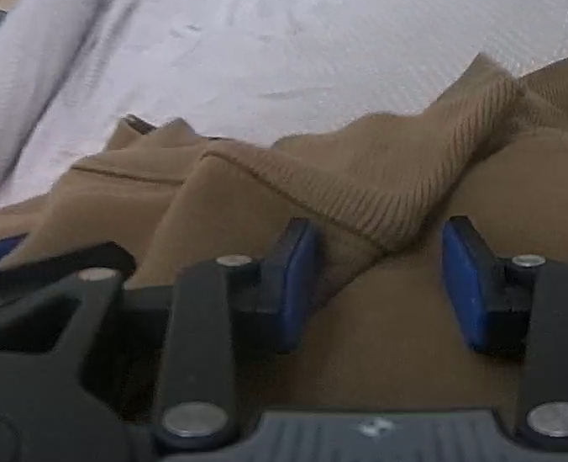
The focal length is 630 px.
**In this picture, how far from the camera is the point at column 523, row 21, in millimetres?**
290 mm

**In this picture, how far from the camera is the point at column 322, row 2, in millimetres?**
430 mm

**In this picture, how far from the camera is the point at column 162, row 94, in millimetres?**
481 mm

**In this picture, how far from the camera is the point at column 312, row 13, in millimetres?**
427 mm

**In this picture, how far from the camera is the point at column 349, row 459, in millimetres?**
61 mm

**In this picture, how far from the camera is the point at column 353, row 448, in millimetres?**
62 mm

